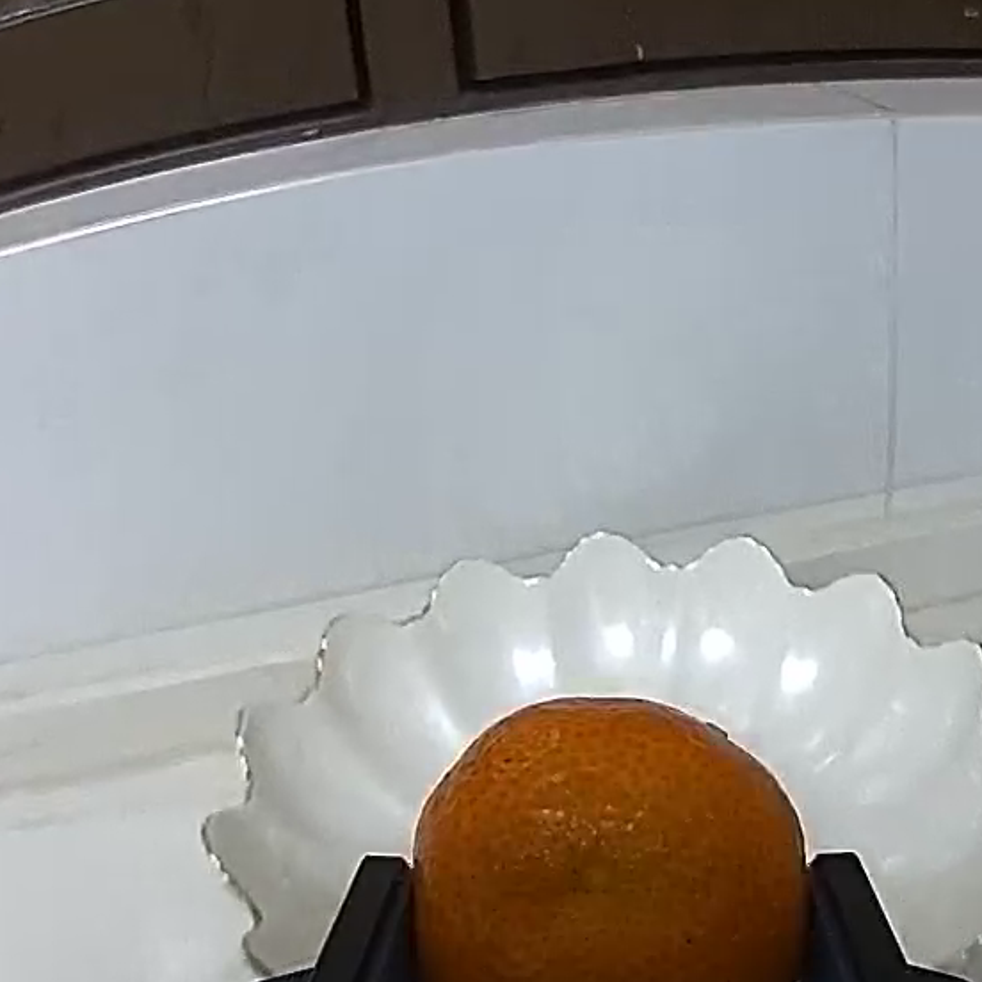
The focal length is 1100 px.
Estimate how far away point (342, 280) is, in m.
0.417
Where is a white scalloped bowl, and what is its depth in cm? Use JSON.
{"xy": [874, 733], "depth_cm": 42.0}
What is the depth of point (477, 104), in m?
0.453
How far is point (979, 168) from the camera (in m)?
0.452
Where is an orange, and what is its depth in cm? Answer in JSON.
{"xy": [607, 861], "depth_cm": 10.3}
